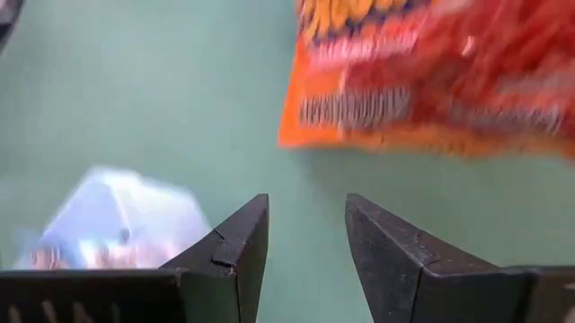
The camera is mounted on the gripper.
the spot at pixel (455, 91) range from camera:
9 cm
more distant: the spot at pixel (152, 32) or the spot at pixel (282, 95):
The spot at pixel (152, 32)
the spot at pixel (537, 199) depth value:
12 cm
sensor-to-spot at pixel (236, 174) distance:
20 cm
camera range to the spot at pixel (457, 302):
5 cm
